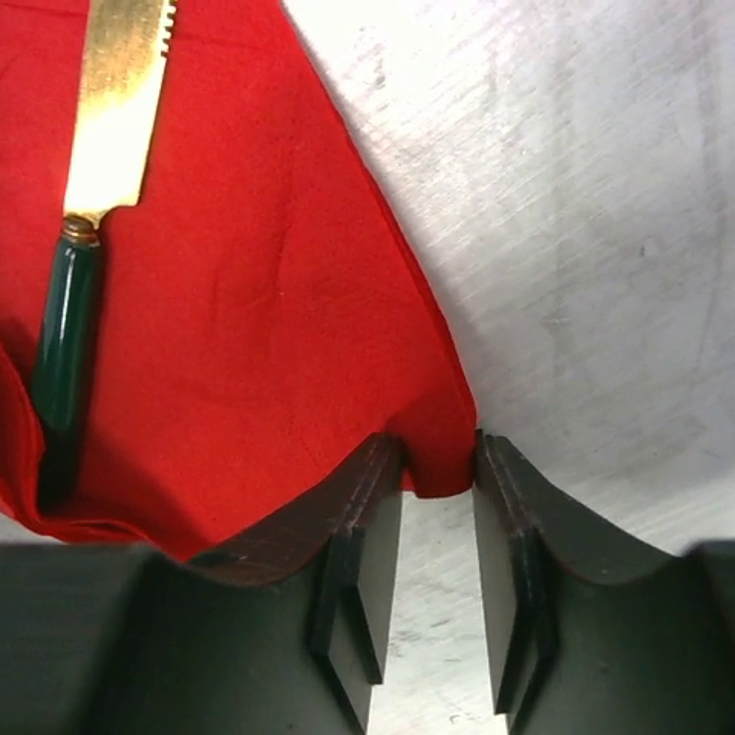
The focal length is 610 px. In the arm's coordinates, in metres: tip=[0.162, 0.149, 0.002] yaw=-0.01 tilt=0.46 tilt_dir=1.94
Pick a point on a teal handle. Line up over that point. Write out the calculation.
Teal handle: at (66, 345)
Going straight down, the gripper lands at: (428, 439)
Offset right in the image ≈ -0.088 m
Offset up in the image ≈ 0.023 m
Image right, in the arm's axes = (cos(yaw), sin(yaw)) = (cos(-0.01), sin(-0.01)) = (1.000, -0.010)
Image up, in the arm's axes = (-sin(yaw), cos(yaw)) = (0.010, 1.000)
Move = offset right · image right + offset up · image up = -0.088 · (1.000, -0.010) + 0.023 · (0.010, 1.000) = (-0.088, 0.024) m
Target = tip + move = (0.162, 0.149) + (-0.088, 0.024) = (0.074, 0.173) m
Distance to move = √((-0.088)² + 0.024²) = 0.091 m
Lined up to begin with (within 0.02 m)? 0.091 ≥ 0.02, so no
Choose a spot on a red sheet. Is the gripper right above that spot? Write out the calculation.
Red sheet: at (274, 333)
Going straight down, the gripper lands at: (428, 439)
Offset right in the image ≈ -0.037 m
Offset up in the image ≈ 0.026 m
Image right, in the arm's axes = (cos(yaw), sin(yaw)) = (cos(-0.01), sin(-0.01)) = (1.000, -0.010)
Image up, in the arm's axes = (-sin(yaw), cos(yaw)) = (0.010, 1.000)
Move = offset right · image right + offset up · image up = -0.037 · (1.000, -0.010) + 0.026 · (0.010, 1.000) = (-0.037, 0.026) m
Target = tip + move = (0.162, 0.149) + (-0.037, 0.026) = (0.125, 0.175) m
Distance to move = √((-0.037)² + 0.026²) = 0.045 m
Lined up (within 0.02 m)? 0.045 ≥ 0.02, so no
